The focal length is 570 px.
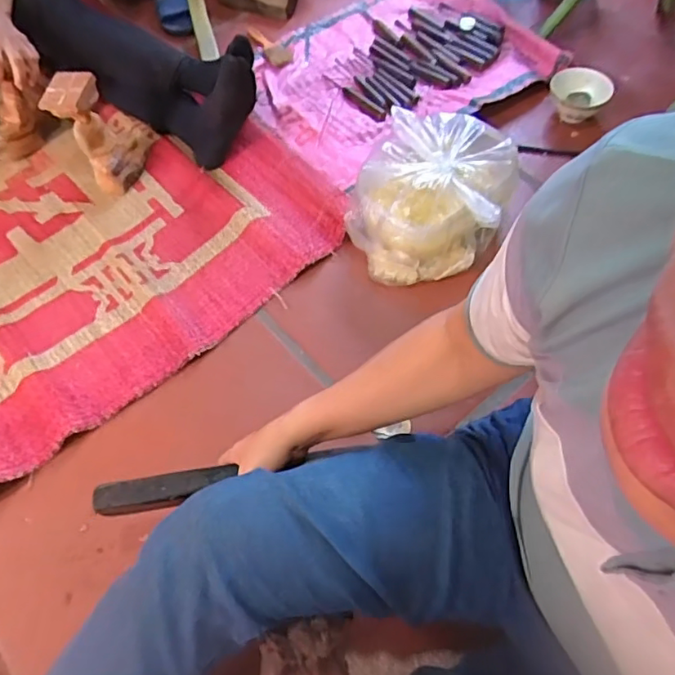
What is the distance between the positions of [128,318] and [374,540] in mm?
596

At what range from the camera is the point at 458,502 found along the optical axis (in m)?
0.493

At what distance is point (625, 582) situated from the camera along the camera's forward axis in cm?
29.1

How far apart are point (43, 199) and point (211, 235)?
1.088 feet

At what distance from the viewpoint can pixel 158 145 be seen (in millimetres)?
1070

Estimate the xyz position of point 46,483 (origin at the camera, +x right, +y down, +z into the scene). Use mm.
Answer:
(-385, 193, 751)

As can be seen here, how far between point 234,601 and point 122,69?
993mm

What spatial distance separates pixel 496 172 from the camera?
0.830 metres

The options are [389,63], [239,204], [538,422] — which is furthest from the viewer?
[389,63]

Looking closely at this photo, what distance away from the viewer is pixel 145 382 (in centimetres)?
82.6

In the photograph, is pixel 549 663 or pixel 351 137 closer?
pixel 549 663

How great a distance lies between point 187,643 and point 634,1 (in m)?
1.527

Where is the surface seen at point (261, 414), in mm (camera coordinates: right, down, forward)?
(-106, 108, 792)

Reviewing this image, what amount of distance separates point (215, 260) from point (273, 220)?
119 millimetres

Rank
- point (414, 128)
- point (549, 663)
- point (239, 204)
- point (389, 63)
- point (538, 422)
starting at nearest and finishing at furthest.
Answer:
point (538, 422) < point (549, 663) < point (414, 128) < point (239, 204) < point (389, 63)

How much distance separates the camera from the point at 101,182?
1019 mm

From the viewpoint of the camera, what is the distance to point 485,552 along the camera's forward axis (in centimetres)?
47.8

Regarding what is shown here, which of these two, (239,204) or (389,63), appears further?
(389,63)

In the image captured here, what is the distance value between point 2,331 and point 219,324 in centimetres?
34.3

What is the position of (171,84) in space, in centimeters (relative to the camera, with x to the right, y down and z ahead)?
(-31.1, -47.3, 105.8)

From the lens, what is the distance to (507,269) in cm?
34.6

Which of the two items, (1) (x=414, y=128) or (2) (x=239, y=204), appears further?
(2) (x=239, y=204)

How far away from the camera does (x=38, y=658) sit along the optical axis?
0.650m
